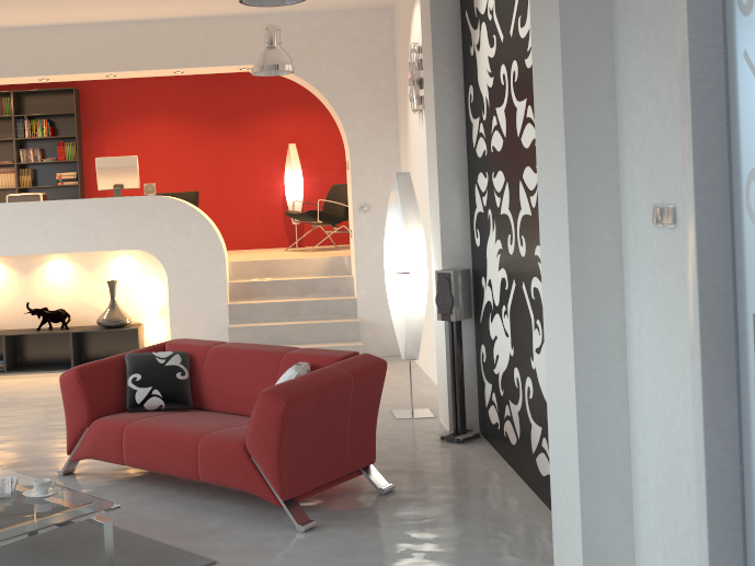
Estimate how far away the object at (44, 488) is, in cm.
455.0
